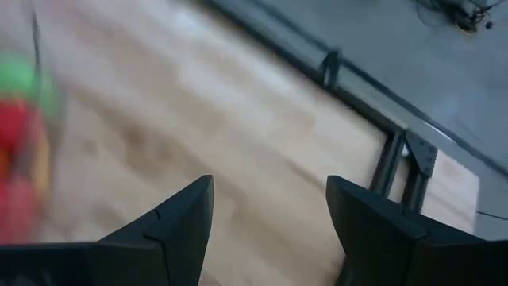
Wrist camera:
The arm brings its fingertips to the lime-green fruit at (20, 83) by translating the gripper 0.276 m to the left, 0.015 m up and 0.199 m forward.
